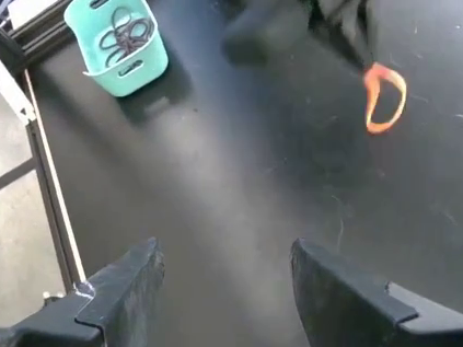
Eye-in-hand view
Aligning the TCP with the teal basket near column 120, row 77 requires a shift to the left.
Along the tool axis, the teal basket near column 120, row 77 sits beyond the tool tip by 346 millimetres.
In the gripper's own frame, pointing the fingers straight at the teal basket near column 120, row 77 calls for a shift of 104 millimetres to the left and 39 millimetres up.
